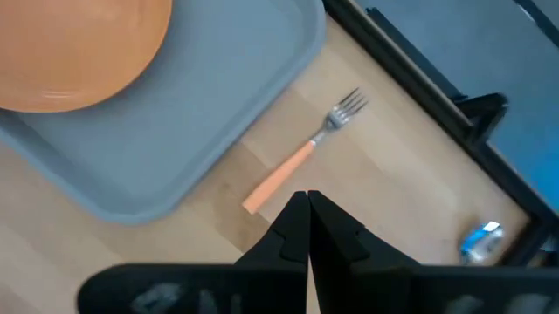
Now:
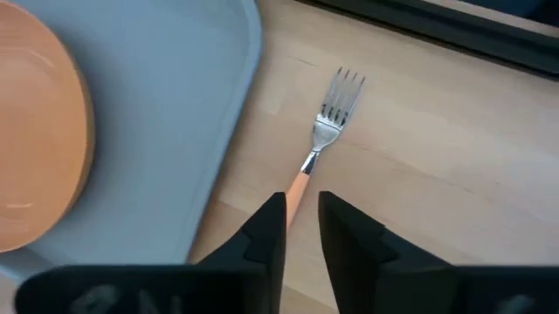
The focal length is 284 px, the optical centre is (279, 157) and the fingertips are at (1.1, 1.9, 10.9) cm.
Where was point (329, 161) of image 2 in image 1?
[329, 142]
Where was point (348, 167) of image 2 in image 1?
[340, 150]
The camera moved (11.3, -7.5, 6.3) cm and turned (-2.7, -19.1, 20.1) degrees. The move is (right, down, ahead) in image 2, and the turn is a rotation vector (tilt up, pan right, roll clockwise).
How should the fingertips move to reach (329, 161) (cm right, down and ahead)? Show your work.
Same point in image 1: (329, 142)
Lens distortion: small
With the camera's turn undone = (329, 142) rotated by (2.7, 19.1, -20.1) degrees = (423, 90)
Disparity in x = 423 - 329 = 94 px
Pixels from centre = 423 - 279 = 144 px
Depth = (focal length * move right - pixels from centre * move ahead) / disparity = (284 * 11.3 - 144 * 6.3) / 94 = (3209.2 - 907.2) / 94 = 2302 / 94 = 24.5 cm
Right of the camera = (x - centre x) * depth / focal length = (329 - 279) * 24.5 / 284 = 4.3 cm
Down from the camera = (y - centre y) * depth / focal length = (161 - 157) * 24.5 / 284 = 0.3 cm
From the fingertips = (right, down, depth) - fingertips = (4.3, 0.3, 24.5) - (1.1, 1.9, 10.9) = (3.2, -1.6, 13.6) cm
Is that point where the fingertips would close? no
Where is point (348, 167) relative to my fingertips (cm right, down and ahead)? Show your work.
Same point in image 1: (340, 150)
Lens distortion: small
With the camera's turn undone = (340, 150) rotated by (2.7, 19.1, -20.1) degrees = (439, 93)
Disparity in x = 439 - 348 = 91 px
Pixels from centre = 439 - 279 = 160 px
Depth = (focal length * move right - pixels from centre * move ahead) / disparity = (284 * 11.3 - 160 * 6.3) / 91 = (3209.2 - 1008) / 91 = 2201.2 / 91 = 24.2 cm
Right of the camera = (x - centre x) * depth / focal length = (348 - 279) * 24.2 / 284 = 5.9 cm
Down from the camera = (y - centre y) * depth / focal length = (167 - 157) * 24.2 / 284 = 0.9 cm
From the fingertips = (right, down, depth) - fingertips = (5.9, 0.9, 24.2) - (1.1, 1.9, 10.9) = (4.8, -1.0, 13.3) cm
Is that point where the fingertips would close? no
